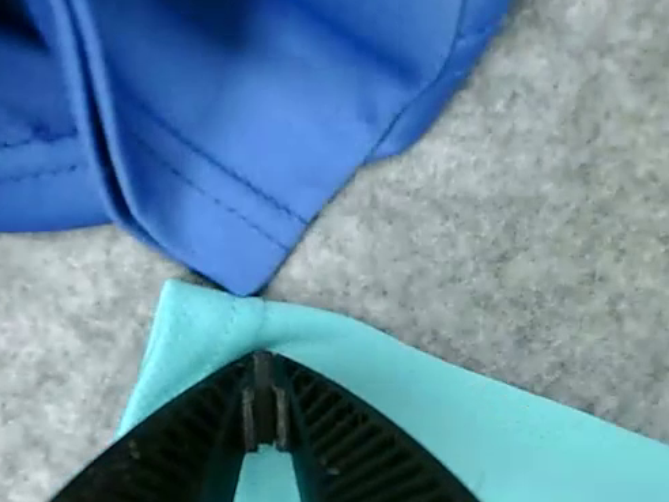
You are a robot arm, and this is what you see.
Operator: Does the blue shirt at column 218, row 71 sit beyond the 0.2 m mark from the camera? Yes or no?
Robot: no
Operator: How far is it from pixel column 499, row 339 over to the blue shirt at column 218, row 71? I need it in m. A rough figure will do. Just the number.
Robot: 0.08
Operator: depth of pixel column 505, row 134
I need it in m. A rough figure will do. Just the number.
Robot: 0.12
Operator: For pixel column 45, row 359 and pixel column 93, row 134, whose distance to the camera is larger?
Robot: pixel column 45, row 359
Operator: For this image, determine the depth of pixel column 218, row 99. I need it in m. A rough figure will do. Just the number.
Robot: 0.11
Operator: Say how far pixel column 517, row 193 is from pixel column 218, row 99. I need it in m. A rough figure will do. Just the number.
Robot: 0.06
